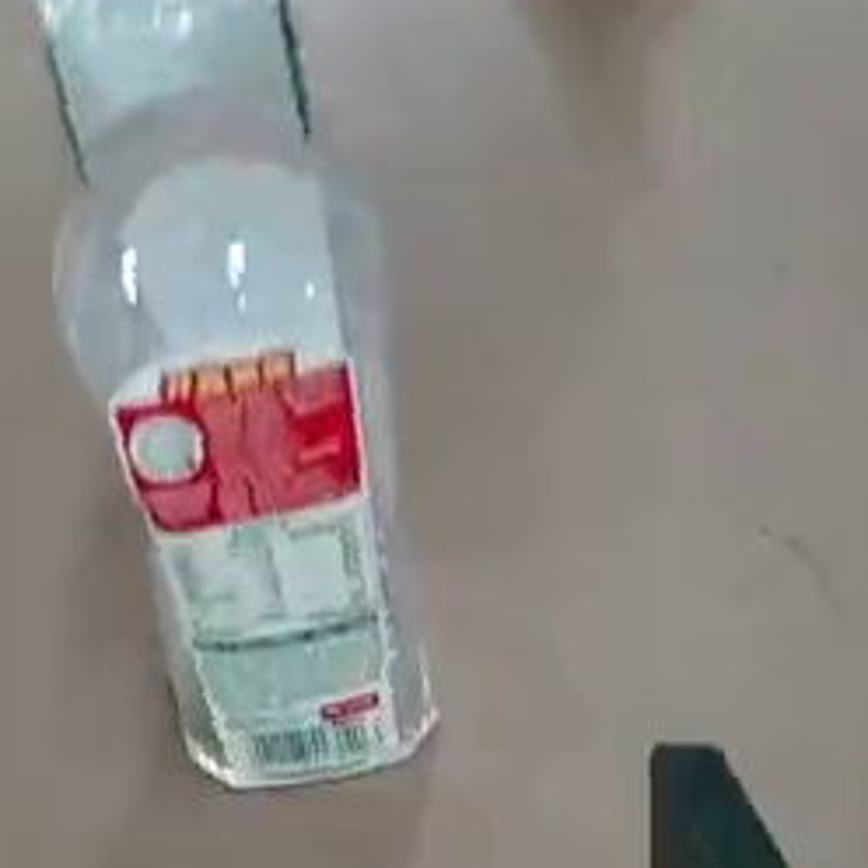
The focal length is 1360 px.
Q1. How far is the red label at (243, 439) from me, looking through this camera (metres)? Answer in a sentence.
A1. The camera sees the red label at (243, 439) at a depth of 0.234 m.

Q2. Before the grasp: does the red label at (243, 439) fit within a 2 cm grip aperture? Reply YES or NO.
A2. NO.

